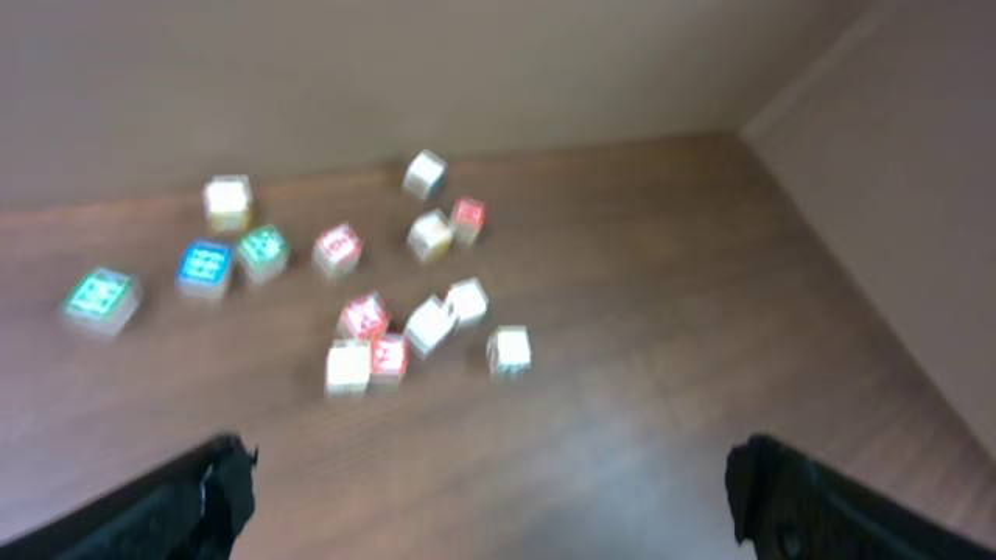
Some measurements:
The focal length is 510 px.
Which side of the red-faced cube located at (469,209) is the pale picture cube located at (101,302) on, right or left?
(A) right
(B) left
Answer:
B
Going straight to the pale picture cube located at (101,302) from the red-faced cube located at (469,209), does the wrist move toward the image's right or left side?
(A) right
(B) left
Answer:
B
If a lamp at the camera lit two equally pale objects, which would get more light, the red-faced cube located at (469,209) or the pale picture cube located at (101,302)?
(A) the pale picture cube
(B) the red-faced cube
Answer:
A
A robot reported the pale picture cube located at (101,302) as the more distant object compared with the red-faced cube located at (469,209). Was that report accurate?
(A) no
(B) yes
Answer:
A
